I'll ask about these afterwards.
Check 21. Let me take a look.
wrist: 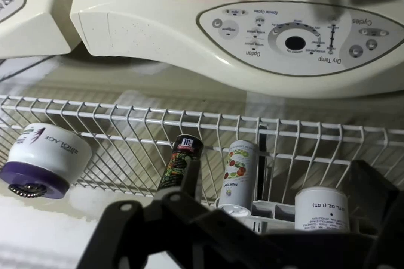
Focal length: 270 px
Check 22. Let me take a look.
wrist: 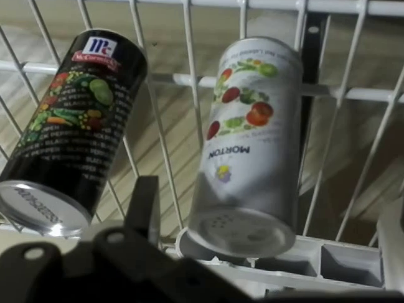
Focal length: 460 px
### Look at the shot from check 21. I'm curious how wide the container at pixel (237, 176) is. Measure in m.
0.039 m

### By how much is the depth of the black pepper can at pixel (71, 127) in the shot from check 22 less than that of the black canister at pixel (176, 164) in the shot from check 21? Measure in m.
0.159 m

